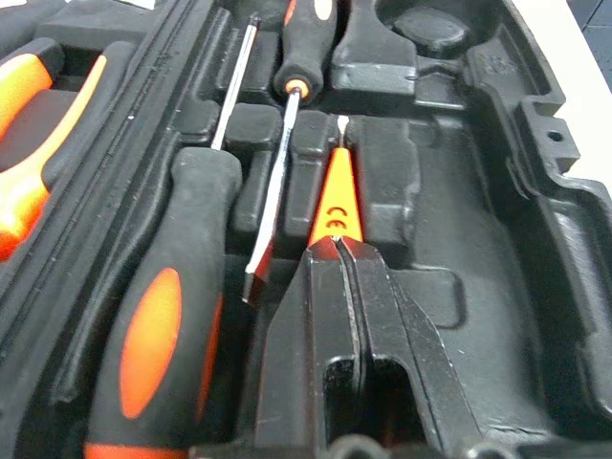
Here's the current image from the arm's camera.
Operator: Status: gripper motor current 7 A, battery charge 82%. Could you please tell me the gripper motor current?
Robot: The gripper motor current is 7 A.
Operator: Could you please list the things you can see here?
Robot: I can see screwdrivers, a slim orange tool, some orange and black handles, a molded black case and a dark gripper.
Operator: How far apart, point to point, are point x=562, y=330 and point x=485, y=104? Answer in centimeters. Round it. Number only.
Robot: 9
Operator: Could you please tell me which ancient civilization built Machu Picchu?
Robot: The Inca.
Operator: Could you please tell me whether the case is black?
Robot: Yes, it is black.
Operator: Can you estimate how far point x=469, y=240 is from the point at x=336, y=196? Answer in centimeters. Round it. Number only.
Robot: 5
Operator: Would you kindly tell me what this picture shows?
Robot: It shows a close view into a black molded case holding orange and black hand tools, with a dark gripper reaching in from the bottom edge.
